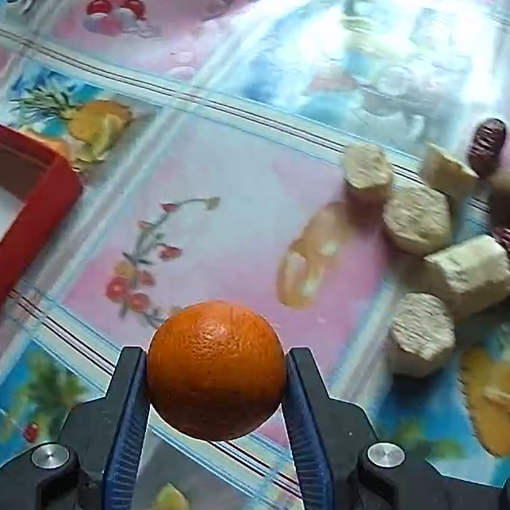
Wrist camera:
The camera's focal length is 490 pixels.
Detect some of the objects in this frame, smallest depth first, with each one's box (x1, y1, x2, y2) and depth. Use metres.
1. beige cylindrical chunk: [388, 293, 455, 377], 0.164 m
2. beige cylindrical chunk: [383, 182, 452, 257], 0.188 m
3. beige cylindrical chunk: [420, 144, 479, 202], 0.189 m
4. beige cylindrical chunk: [342, 144, 393, 203], 0.206 m

